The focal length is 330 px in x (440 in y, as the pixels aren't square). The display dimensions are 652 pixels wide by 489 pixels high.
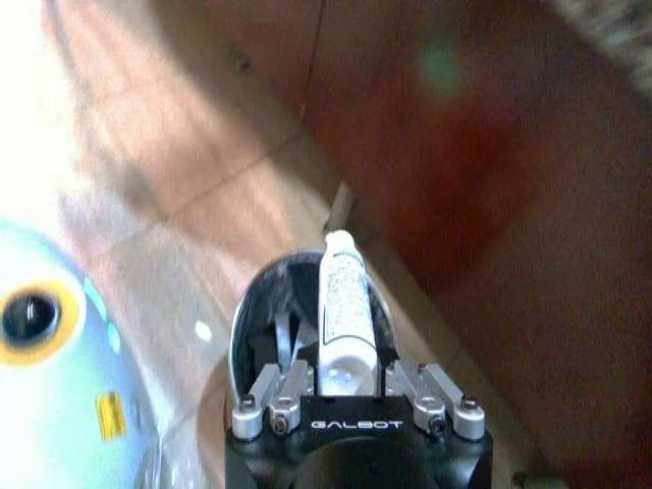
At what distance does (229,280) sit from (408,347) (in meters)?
0.415

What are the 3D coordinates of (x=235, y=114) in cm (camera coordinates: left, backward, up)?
(25.6, -91.2, 28.3)

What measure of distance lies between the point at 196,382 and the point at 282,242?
11.94 inches

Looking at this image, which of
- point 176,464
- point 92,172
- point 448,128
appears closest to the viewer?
point 448,128

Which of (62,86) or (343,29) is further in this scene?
(62,86)

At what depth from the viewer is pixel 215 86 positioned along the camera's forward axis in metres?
0.930

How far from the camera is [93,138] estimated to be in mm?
773

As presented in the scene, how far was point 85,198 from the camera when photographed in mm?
716

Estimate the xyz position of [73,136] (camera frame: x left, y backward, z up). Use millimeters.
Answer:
(590, -761, 200)

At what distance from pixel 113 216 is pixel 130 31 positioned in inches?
18.17

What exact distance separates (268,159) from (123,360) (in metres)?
0.558

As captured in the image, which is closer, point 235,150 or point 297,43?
point 297,43

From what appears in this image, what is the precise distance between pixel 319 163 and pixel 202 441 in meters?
0.586

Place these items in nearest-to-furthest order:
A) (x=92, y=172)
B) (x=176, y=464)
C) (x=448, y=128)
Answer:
(x=448, y=128)
(x=176, y=464)
(x=92, y=172)

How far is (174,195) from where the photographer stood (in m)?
0.780

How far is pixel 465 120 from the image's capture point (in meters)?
0.439

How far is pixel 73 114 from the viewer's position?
30.73 inches

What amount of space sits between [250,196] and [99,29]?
55.8 cm

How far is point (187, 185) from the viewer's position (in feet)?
2.618

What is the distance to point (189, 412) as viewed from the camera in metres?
0.624

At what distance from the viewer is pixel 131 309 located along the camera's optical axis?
66.1 centimetres

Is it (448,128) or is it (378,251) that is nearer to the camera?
(448,128)

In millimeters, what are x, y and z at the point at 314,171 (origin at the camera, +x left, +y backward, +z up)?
(38, -907, 163)
